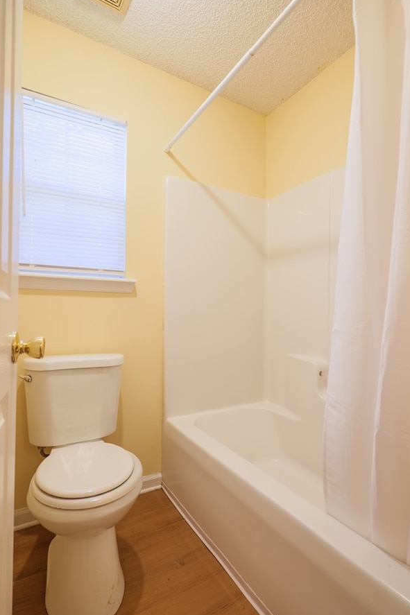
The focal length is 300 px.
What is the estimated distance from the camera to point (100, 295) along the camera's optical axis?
1.60m

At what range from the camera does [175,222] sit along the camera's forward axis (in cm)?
176

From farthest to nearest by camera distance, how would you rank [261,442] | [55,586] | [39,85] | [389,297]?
[261,442]
[39,85]
[55,586]
[389,297]

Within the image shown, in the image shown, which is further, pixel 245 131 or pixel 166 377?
pixel 245 131

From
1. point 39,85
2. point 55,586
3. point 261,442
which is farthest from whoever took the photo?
point 261,442

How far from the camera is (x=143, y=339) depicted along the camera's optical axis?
1717mm

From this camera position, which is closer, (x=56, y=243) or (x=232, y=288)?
(x=56, y=243)

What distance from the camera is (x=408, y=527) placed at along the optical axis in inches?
27.5

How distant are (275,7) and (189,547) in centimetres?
246

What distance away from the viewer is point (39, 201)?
1482 mm

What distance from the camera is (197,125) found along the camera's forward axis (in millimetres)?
1879

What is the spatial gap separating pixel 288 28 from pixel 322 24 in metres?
0.16

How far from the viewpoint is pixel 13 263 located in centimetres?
68

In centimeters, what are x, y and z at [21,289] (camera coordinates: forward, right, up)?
(141, -85, 8)

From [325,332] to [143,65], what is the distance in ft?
5.91

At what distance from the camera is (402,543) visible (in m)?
0.71

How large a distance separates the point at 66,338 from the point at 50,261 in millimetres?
388

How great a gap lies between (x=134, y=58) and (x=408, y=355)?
1.98m

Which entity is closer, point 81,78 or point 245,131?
point 81,78

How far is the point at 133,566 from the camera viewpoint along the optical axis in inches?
47.1

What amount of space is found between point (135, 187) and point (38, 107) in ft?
1.83

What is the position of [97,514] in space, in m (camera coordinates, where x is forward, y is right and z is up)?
(0.92, -0.33, -0.64)

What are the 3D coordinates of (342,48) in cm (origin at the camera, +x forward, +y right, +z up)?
(161, 72, 135)
